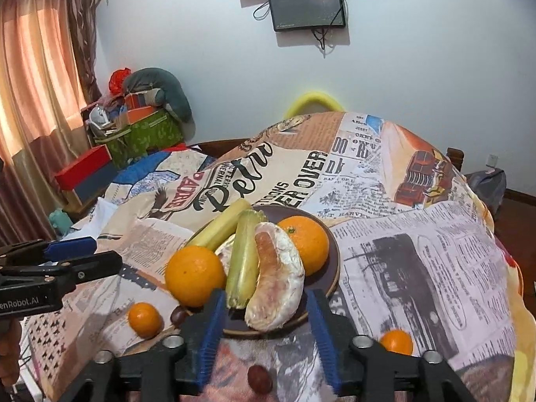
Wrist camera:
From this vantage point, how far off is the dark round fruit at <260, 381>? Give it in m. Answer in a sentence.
The range from the camera to the dark round fruit at <260, 381> is 0.171 m.

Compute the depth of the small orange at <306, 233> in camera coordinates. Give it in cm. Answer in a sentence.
From the lens, the small orange at <306, 233> is about 24.1 cm away.

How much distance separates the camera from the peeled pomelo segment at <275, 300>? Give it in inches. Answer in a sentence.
In this image, the depth of the peeled pomelo segment at <275, 300> is roughly 8.1 in.

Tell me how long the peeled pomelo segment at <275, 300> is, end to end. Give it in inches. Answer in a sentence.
Taking its longest dimension, the peeled pomelo segment at <275, 300> measures about 3.6 in.

